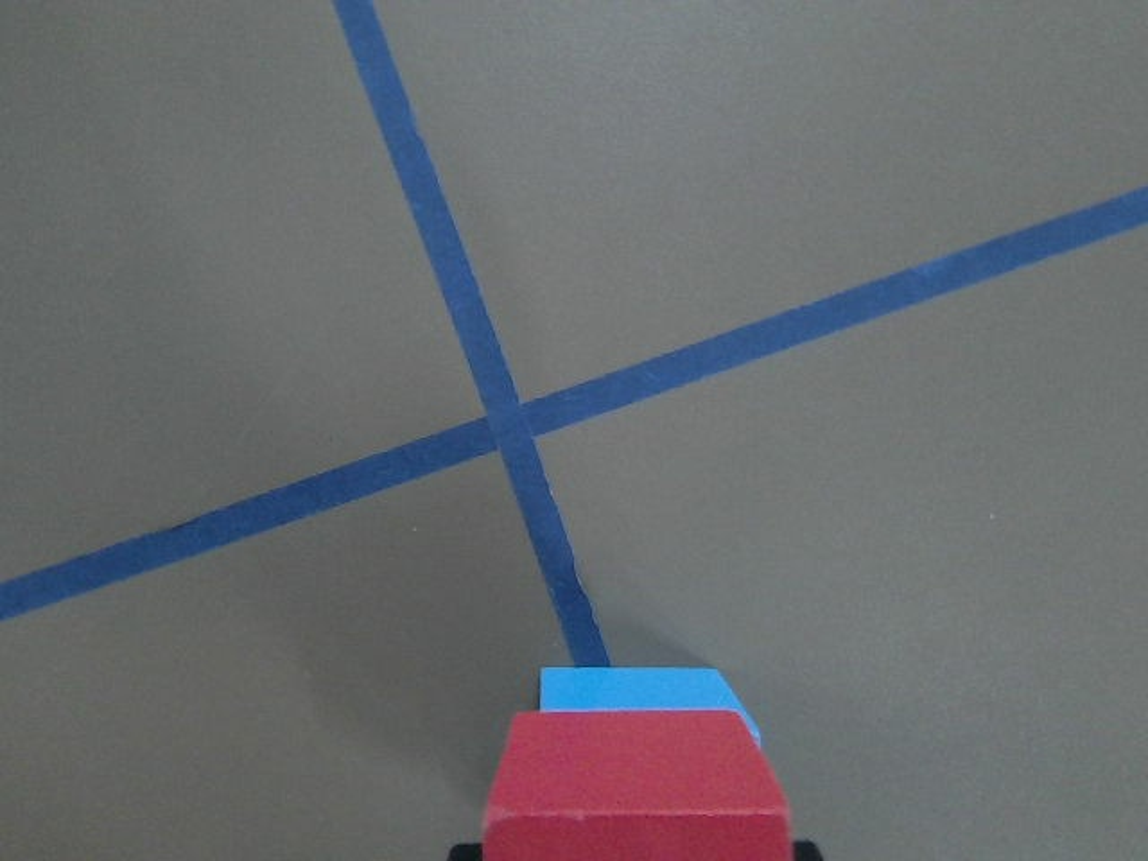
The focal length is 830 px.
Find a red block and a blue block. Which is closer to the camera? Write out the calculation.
Red block: at (592, 784), depth ≈ 14.1 cm
Blue block: at (571, 689), depth ≈ 21.8 cm
Compare the depths: 14.1 < 21.8
Answer: red block
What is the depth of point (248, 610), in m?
0.231
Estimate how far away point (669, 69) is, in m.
0.230
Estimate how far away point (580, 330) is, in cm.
23.2
